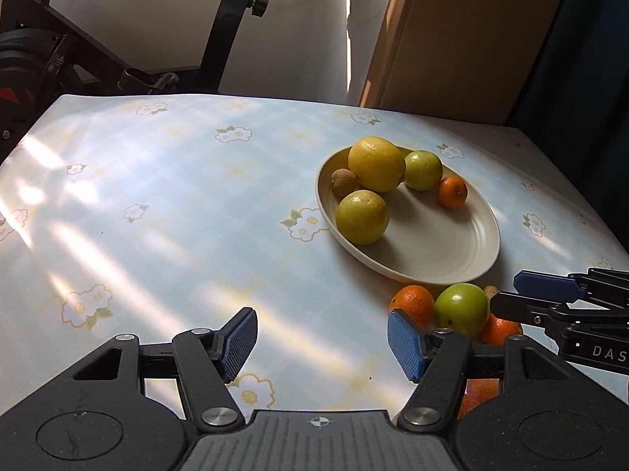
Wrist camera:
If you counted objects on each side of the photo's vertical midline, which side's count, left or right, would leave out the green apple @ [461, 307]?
left

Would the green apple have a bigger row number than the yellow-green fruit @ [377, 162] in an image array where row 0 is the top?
yes

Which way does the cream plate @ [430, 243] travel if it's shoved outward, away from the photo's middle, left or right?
right

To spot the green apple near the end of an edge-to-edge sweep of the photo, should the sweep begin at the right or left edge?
left

